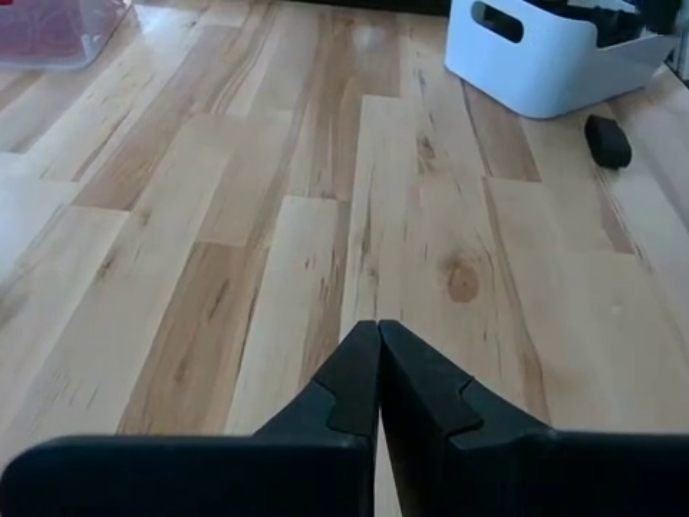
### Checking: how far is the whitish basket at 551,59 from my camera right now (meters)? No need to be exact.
0.35

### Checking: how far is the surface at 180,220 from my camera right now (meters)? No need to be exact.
0.28

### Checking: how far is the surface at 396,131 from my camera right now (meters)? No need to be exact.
0.36

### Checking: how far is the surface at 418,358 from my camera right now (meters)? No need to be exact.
0.08

